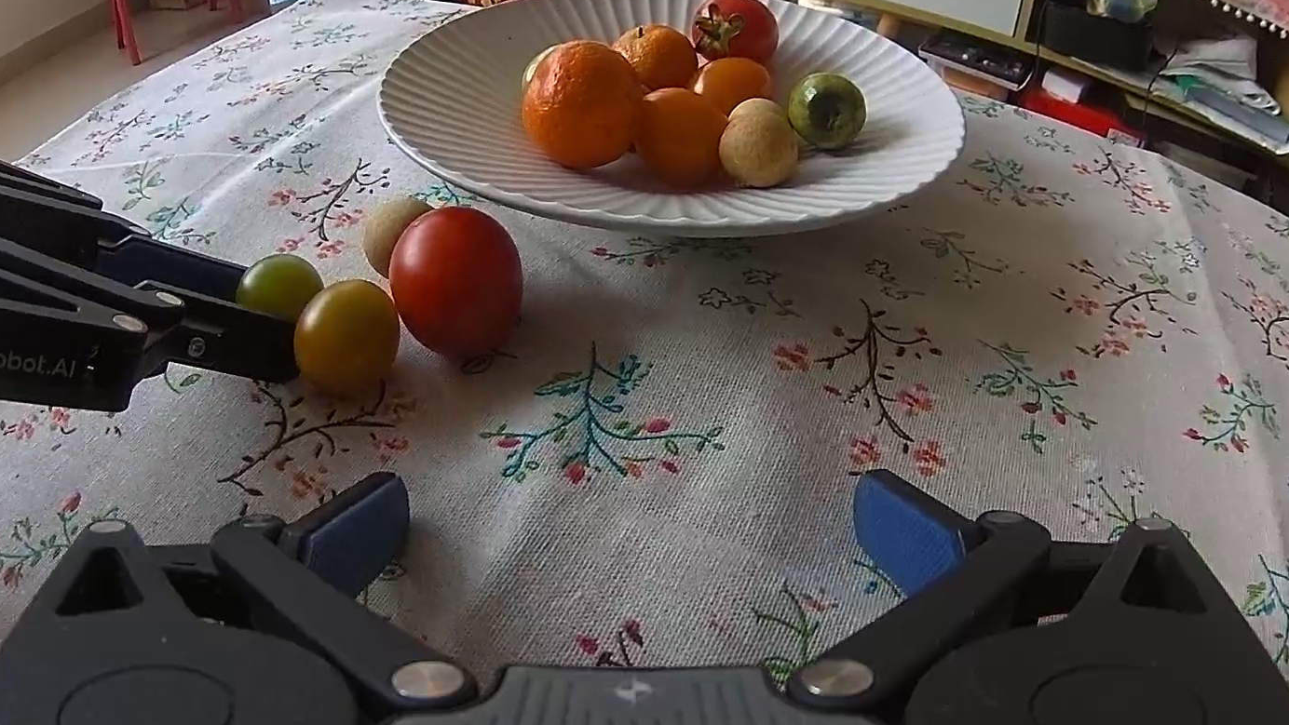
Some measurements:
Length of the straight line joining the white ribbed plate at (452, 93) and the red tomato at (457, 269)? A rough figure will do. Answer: 11 cm
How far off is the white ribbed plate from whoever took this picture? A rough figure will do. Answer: 24 cm
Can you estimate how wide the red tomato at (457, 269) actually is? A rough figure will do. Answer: 3 cm
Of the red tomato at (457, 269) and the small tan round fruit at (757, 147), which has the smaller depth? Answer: The red tomato
